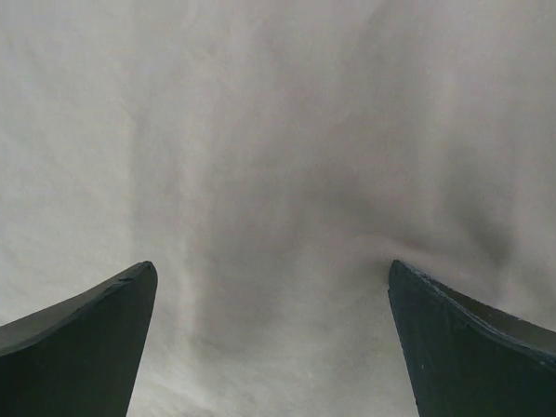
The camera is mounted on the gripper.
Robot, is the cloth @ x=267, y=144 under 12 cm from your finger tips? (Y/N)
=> Y
